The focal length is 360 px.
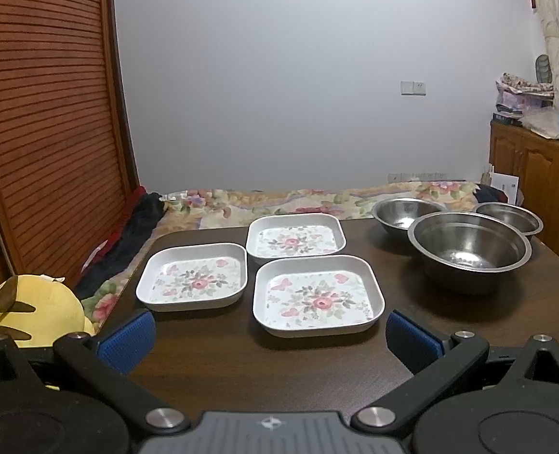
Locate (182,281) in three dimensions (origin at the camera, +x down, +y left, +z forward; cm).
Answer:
(7.5, 13.3, 47.8)

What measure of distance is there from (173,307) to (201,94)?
1.94 metres

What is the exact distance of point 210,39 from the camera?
1947 mm

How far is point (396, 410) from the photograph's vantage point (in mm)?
63

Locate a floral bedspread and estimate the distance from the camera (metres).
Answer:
(293, 199), 1.500 metres

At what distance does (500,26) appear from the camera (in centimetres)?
177.1

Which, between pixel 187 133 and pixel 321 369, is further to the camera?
pixel 187 133

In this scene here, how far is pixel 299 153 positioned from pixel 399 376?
6.581 ft

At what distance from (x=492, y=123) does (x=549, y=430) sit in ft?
8.26

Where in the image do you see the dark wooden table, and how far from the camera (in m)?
[221,368], 0.329 m

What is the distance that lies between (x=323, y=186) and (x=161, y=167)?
1076 millimetres

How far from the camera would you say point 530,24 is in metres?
1.72

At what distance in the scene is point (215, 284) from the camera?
46.8 cm

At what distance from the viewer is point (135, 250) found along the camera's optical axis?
106.3 centimetres

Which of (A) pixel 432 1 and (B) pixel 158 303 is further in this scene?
(A) pixel 432 1

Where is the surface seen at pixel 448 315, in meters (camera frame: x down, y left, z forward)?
(0.102, -0.195, 0.372)

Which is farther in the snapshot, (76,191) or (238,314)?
(76,191)

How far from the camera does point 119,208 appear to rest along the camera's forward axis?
1251 mm

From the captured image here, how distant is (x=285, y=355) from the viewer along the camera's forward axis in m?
0.34

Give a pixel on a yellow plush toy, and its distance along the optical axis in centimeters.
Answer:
(23, 319), 54.0 centimeters
